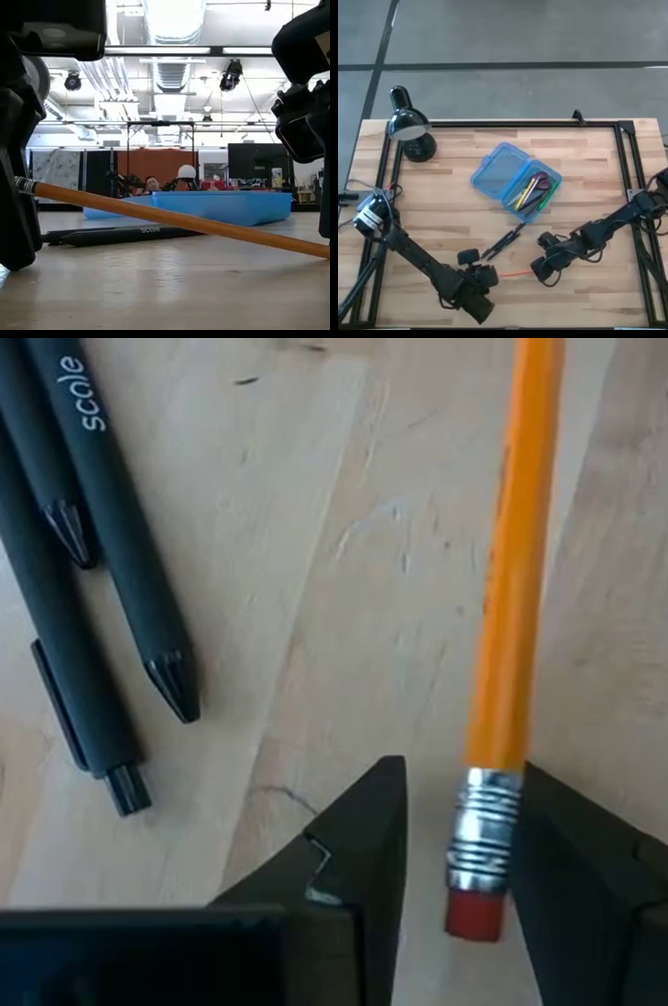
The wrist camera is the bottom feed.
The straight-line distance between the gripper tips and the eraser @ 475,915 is 31 mm.
